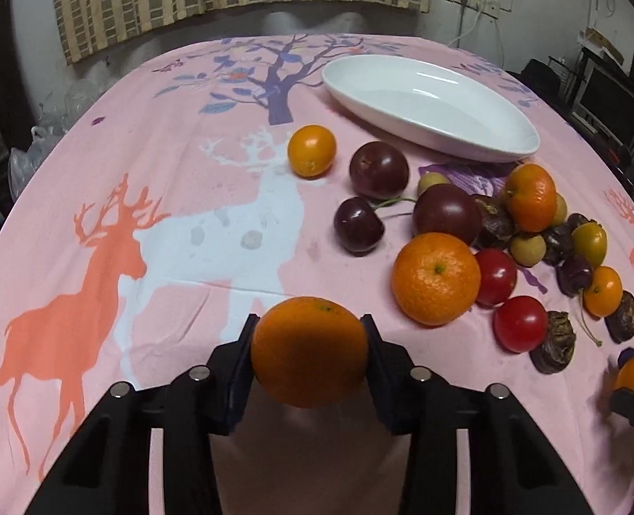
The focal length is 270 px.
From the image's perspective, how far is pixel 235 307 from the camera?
131 mm

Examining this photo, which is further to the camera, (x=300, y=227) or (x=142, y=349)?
(x=300, y=227)

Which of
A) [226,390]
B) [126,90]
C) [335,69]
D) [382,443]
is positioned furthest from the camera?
[126,90]

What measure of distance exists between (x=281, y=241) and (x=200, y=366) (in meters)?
0.092

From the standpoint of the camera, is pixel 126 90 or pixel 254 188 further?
pixel 126 90

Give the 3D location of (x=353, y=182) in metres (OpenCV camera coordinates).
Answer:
(0.024, -0.048, 0.169)

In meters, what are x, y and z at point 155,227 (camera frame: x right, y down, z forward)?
(-0.107, -0.020, 0.158)

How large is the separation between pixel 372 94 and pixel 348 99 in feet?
0.330

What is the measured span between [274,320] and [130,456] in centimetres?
6.5

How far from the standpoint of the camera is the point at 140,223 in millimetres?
159

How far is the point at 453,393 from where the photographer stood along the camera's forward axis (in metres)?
0.066

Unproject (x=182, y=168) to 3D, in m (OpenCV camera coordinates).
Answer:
(-0.108, -0.071, 0.193)

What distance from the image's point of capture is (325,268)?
5.80 inches

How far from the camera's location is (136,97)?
0.295 meters

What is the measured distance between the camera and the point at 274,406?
105mm

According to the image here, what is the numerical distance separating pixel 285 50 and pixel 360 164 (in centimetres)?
39.2

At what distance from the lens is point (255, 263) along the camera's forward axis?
0.484 ft

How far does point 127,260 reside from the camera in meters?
0.142

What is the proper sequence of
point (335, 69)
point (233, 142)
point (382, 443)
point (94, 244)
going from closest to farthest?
point (382, 443) < point (94, 244) < point (233, 142) < point (335, 69)

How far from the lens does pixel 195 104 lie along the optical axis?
26.5 centimetres

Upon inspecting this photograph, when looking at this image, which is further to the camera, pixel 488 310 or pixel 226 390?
pixel 488 310

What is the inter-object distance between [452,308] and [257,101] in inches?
11.18

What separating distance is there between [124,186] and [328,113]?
19.9 centimetres
